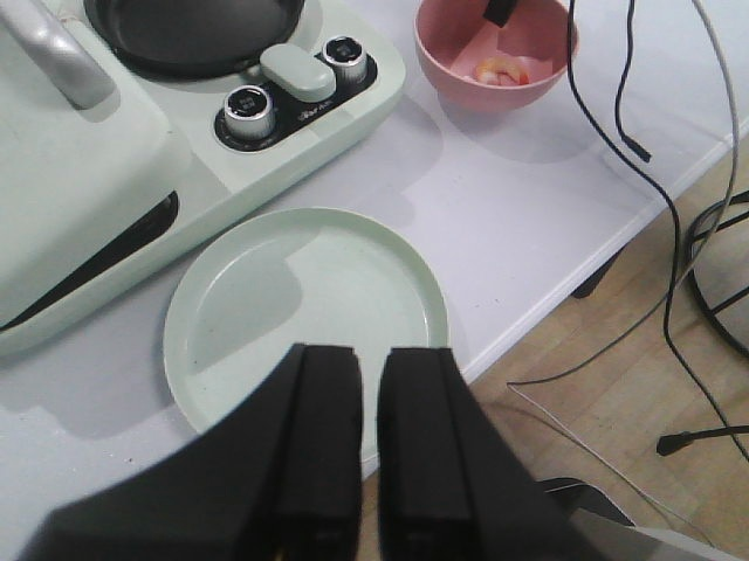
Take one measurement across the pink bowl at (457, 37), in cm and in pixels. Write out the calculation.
Actual size ≈ 12.7 cm
Edges: (418, 56), (565, 56)
Size in the image = 565 - 418 = 147 px
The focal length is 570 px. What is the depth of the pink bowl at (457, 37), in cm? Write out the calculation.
Depth = focal length * actual size / size in the image = 570 * 12.7 / 147 = 49.2 cm
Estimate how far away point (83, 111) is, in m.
0.314
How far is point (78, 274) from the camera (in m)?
0.341
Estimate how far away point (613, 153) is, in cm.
48.7
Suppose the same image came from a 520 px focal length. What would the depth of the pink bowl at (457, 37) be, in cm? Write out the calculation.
Depth = focal length * actual size / size in the image = 520 * 12.7 / 147 = 44.9 cm
